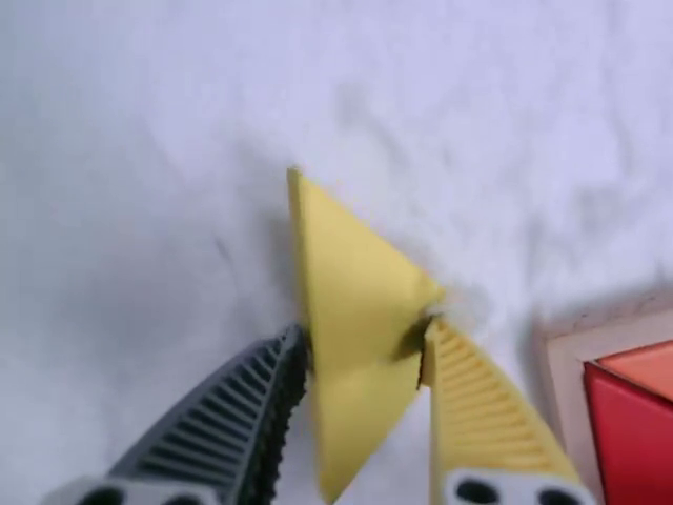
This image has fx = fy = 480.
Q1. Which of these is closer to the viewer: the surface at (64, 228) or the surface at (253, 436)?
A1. surface at (253, 436)

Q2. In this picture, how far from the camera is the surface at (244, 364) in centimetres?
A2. 10.8

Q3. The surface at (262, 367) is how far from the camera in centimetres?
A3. 10.9

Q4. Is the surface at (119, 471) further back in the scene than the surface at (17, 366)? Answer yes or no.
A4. no

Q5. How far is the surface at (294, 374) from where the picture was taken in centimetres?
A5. 11.5

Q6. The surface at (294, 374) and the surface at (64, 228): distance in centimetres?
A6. 7.6

